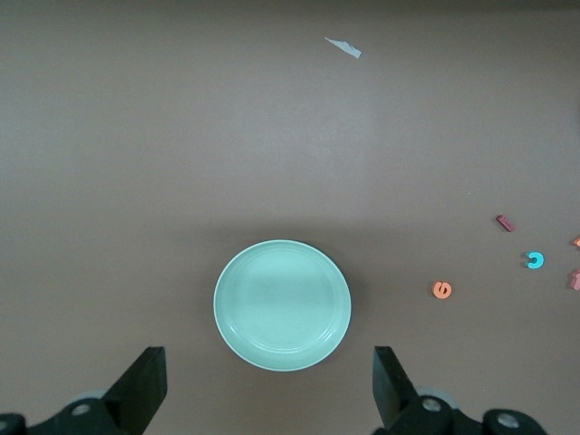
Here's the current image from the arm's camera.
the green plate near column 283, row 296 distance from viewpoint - 0.52 meters
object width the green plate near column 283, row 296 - 0.19 meters
